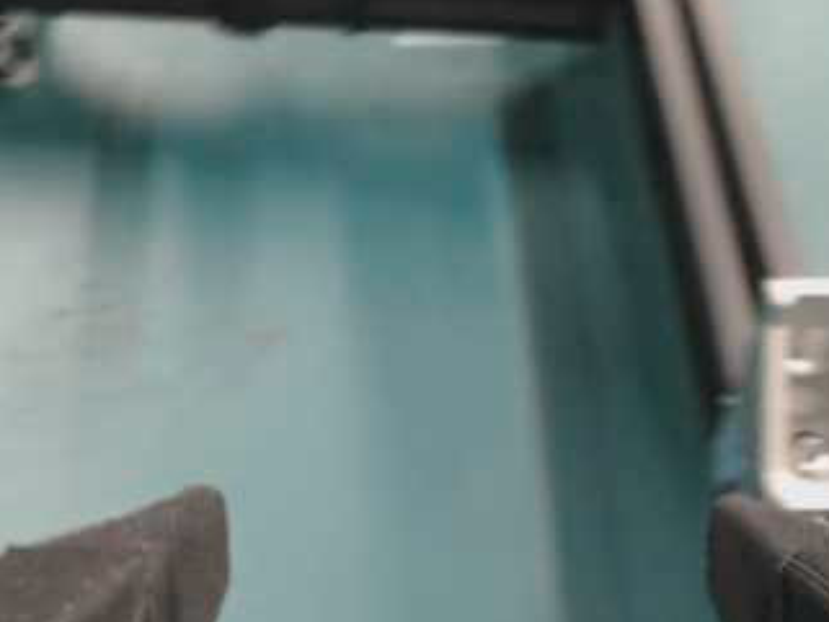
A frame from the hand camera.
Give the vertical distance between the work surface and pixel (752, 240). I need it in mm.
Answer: Its height is 32 mm.
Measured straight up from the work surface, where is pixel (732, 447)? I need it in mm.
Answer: It's 31 mm up.
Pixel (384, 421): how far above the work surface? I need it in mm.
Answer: It's 0 mm up.
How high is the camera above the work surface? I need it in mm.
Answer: The camera is at 226 mm.
